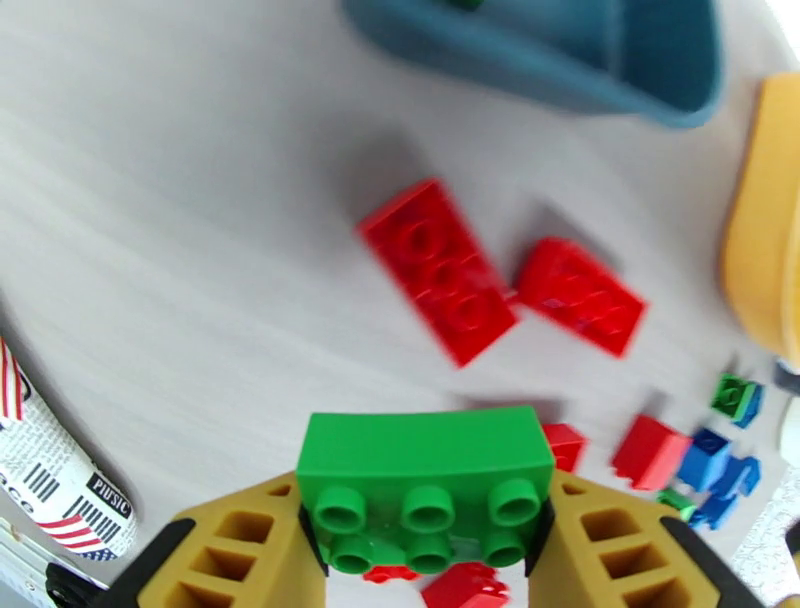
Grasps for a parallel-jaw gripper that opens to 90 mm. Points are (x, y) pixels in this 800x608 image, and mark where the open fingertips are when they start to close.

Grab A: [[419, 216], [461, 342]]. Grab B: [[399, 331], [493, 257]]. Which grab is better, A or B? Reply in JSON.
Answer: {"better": "B", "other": "too_narrow"}

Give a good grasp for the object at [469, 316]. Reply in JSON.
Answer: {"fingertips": [[377, 314], [486, 230]]}

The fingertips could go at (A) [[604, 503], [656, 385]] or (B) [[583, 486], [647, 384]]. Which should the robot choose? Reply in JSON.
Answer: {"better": "A", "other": "misses"}

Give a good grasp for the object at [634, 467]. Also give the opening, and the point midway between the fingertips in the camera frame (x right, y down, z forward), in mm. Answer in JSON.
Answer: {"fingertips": [[617, 496], [664, 392]], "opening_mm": 80, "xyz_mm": [149, 99, 230]}

